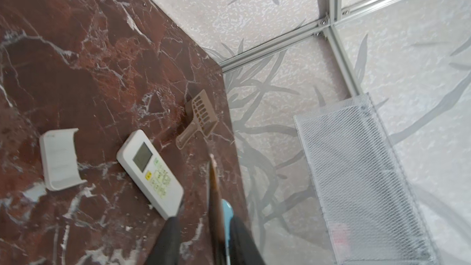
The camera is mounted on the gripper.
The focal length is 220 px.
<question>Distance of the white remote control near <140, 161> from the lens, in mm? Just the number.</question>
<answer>313</answer>
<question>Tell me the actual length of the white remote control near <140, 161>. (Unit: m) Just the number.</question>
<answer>0.135</answer>
